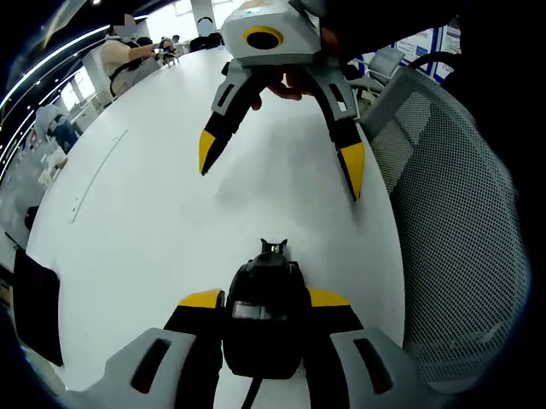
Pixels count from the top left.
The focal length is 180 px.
| the tape measure at (264, 336) camera range | 0.074 m |
| line length the spot at pixel (393, 146) to the tape measure at (264, 336) | 0.305 m |
| viewer distance to the spot at pixel (328, 57) | 0.113 m |
| distance from camera to the spot at pixel (393, 182) | 0.227 m |
| the spot at pixel (188, 136) observed depth | 0.297 m |
| the spot at pixel (236, 200) distance from lens | 0.217 m |
